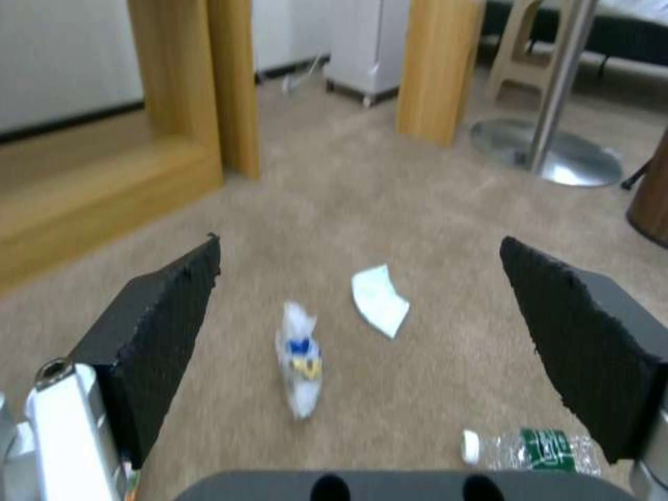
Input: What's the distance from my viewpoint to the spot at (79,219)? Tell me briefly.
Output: The spot at (79,219) has a depth from the camera of 0.732 m.
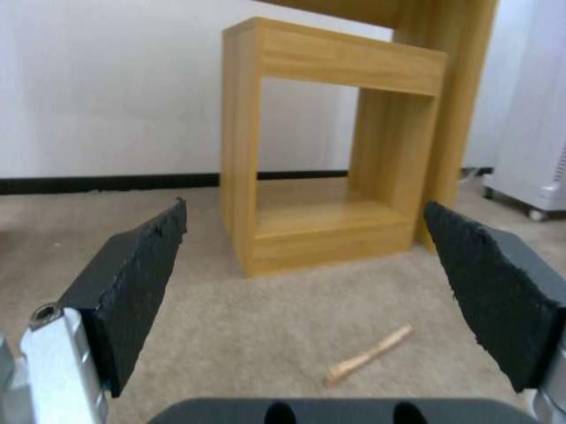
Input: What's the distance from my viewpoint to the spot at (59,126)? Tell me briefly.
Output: The spot at (59,126) has a depth from the camera of 1.061 m.
